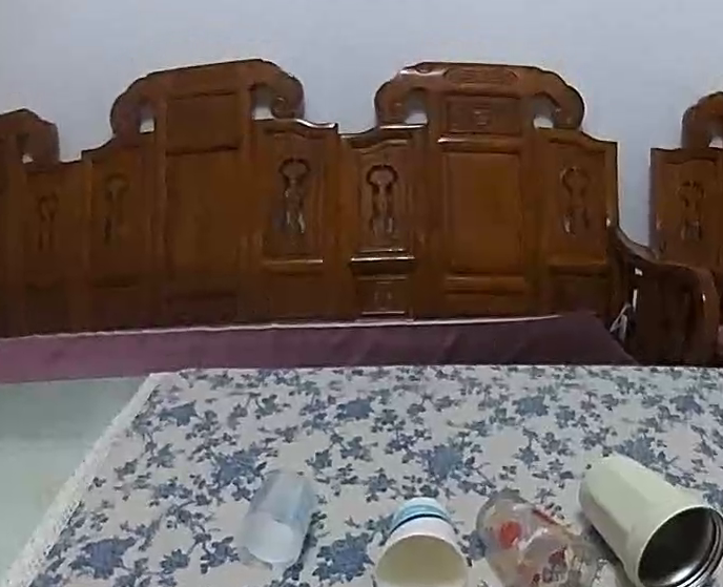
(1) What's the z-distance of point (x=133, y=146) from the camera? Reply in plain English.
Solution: The z-distance from the camera to point (x=133, y=146) is 166.1 cm.
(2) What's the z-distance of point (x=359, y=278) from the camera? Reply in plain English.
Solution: The z-distance from the camera to point (x=359, y=278) is 162.3 cm.
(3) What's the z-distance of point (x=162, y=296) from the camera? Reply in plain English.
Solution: The z-distance from the camera to point (x=162, y=296) is 165.9 cm.
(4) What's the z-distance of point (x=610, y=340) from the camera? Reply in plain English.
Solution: The z-distance from the camera to point (x=610, y=340) is 139.5 cm.
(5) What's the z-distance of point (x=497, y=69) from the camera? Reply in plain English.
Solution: The z-distance from the camera to point (x=497, y=69) is 158.1 cm.
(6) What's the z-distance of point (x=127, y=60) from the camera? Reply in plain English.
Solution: The z-distance from the camera to point (x=127, y=60) is 165.4 cm.
